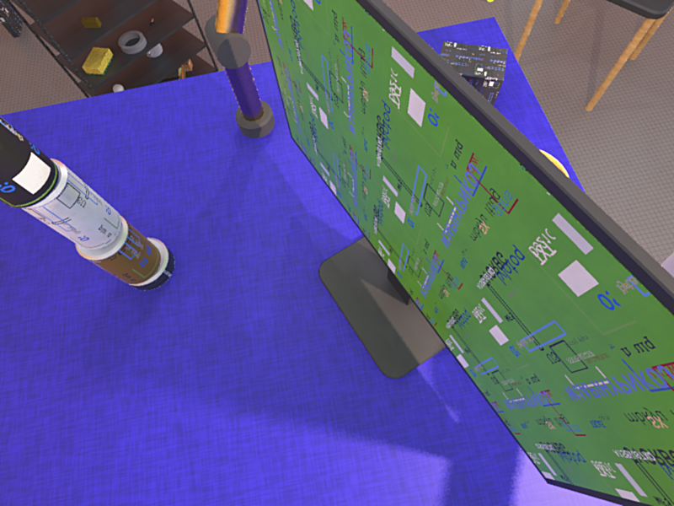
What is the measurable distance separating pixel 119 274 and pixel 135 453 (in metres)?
0.258

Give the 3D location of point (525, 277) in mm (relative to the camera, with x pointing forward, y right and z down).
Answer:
(279, 127, 17)

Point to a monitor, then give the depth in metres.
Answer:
(480, 250), 0.315 metres

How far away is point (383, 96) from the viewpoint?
1.049 ft

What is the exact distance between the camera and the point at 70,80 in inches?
80.78

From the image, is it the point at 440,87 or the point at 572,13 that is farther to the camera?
the point at 572,13

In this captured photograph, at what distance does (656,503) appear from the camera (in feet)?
0.934

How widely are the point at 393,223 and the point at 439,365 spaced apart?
0.266 metres

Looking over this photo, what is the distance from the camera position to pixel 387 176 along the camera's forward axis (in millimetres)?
402

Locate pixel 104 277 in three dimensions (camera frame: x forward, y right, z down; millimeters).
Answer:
(706, -396, 42)

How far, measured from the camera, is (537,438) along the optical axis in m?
0.420

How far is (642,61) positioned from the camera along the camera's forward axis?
1866mm

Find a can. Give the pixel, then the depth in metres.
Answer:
[126,255], 0.585 metres

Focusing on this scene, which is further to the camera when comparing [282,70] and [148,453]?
[148,453]

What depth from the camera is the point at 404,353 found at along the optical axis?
0.615m

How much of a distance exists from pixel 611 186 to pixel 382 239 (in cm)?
151.7

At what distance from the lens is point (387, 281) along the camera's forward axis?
661mm

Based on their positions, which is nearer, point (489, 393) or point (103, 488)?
point (489, 393)

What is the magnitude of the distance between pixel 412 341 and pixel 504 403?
184 mm
